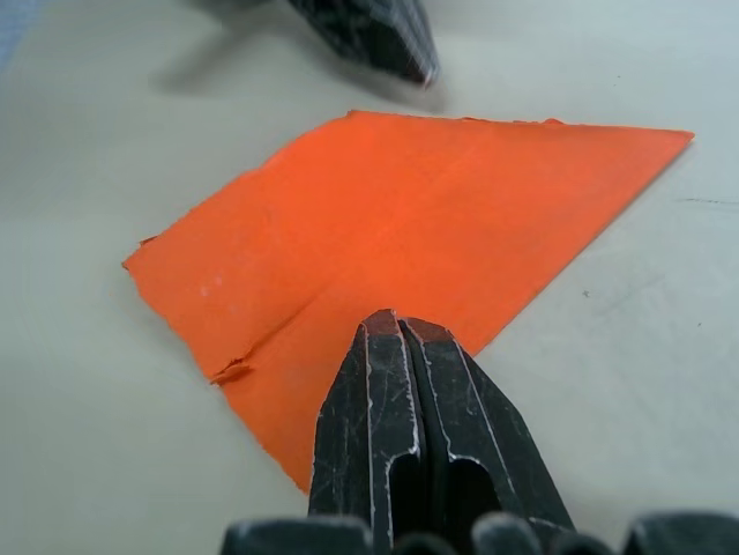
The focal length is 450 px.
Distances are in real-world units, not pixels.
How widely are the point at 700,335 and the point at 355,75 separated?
4.48 inches

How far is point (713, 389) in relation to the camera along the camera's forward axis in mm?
95

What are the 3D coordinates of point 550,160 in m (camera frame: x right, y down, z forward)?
(0.049, -0.031, 0.123)

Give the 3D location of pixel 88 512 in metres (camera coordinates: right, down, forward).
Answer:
(-0.052, 0.044, 0.082)

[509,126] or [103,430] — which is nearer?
[103,430]

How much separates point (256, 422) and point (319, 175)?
65 millimetres

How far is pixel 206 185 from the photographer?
0.381ft

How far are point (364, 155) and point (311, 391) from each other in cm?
6.5

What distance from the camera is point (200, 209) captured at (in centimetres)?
11.6

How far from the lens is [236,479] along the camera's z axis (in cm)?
8.8

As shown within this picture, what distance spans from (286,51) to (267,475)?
118 mm

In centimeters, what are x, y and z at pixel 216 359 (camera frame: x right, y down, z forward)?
(-3.4, 1.9, 10.1)

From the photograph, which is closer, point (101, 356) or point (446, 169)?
point (101, 356)

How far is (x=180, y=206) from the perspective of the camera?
0.373ft

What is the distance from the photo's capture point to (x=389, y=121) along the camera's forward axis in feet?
0.43

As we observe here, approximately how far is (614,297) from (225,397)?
0.301ft

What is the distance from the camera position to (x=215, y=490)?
0.09m

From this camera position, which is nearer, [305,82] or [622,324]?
[622,324]

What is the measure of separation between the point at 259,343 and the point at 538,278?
0.07m

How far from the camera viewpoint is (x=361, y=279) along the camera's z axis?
0.11m

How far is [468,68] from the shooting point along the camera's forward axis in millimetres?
139
